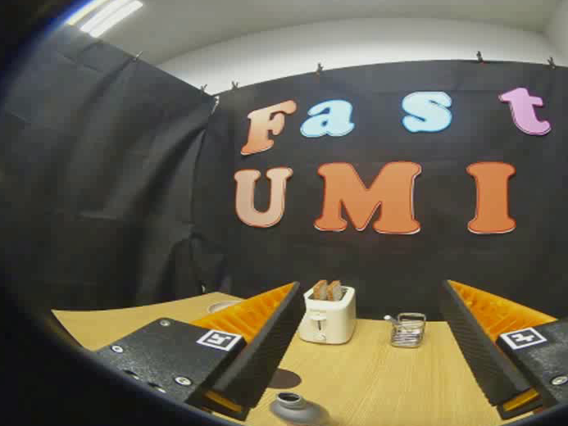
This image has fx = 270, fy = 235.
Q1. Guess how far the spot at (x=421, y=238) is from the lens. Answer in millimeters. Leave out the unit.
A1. 799

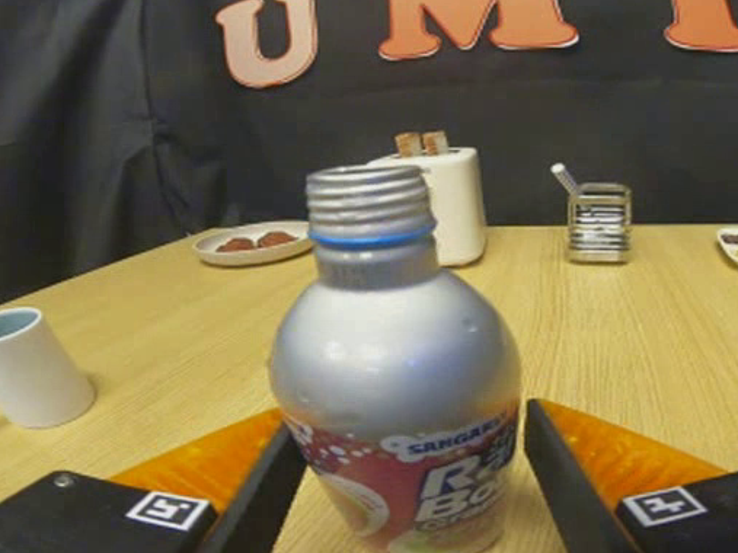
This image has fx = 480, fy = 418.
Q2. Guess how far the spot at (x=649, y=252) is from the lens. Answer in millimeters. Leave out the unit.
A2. 499

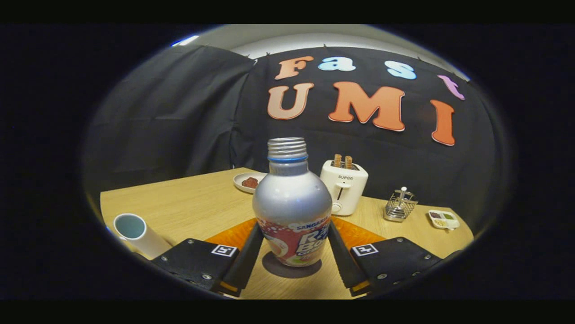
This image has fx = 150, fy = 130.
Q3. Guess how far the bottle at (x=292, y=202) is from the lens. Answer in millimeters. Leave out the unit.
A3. 94

